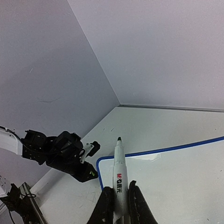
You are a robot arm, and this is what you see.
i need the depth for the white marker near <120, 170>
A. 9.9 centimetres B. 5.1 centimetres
A
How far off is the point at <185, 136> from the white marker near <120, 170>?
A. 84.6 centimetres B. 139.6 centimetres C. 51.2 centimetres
C
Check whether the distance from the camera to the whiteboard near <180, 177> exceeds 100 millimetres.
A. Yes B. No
A
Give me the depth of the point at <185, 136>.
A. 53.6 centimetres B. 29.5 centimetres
A
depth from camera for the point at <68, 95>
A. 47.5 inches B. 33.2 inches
B
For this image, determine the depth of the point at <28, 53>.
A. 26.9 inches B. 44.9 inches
A
